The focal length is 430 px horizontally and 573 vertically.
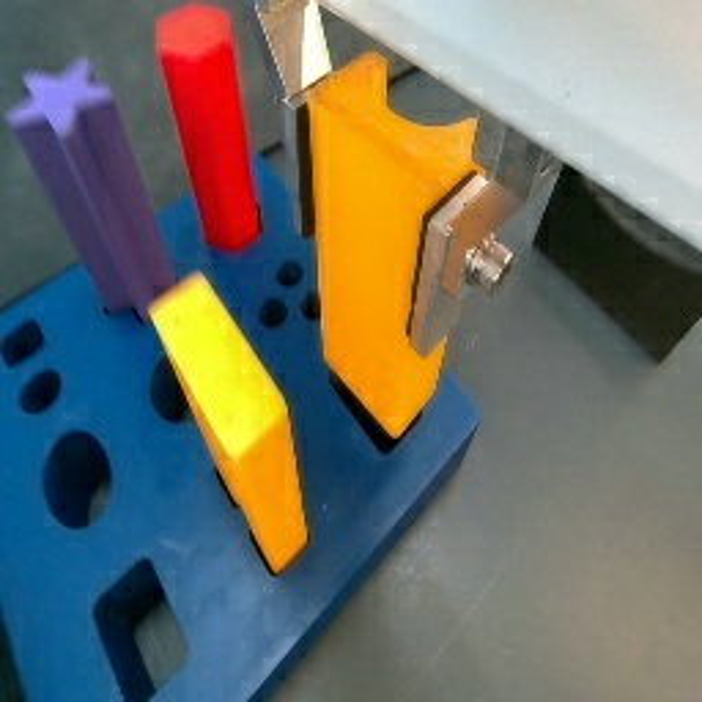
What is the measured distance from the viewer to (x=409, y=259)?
12.0 cm

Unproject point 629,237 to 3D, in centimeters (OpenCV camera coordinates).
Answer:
(20.1, -6.2, 29.8)

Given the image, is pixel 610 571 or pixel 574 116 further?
pixel 610 571

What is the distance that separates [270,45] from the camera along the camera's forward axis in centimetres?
11.7

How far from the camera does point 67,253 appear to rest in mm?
336

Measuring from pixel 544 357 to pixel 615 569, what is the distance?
11.5cm

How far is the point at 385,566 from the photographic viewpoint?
0.831 feet

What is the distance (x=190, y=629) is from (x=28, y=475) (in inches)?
4.31

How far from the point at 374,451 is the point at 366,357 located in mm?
74

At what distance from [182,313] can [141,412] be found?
11.7cm

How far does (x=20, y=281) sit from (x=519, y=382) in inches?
14.87

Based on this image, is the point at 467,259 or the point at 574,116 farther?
the point at 467,259

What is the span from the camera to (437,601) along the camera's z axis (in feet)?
0.804

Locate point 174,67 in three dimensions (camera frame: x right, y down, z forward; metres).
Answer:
(-0.084, -0.107, 0.212)

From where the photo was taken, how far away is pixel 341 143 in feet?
0.399

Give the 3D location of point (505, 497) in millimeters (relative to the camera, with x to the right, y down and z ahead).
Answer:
(104, 69, 272)

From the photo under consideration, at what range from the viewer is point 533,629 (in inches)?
9.42

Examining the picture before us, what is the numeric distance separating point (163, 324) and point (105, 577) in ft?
0.387

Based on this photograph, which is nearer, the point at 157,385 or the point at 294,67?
the point at 294,67

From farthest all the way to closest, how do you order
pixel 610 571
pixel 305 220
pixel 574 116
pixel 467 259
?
pixel 610 571 > pixel 305 220 > pixel 467 259 > pixel 574 116

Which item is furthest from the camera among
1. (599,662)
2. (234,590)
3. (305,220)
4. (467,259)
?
(599,662)

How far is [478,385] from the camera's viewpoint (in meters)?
0.307

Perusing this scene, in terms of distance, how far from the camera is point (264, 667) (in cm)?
18.5
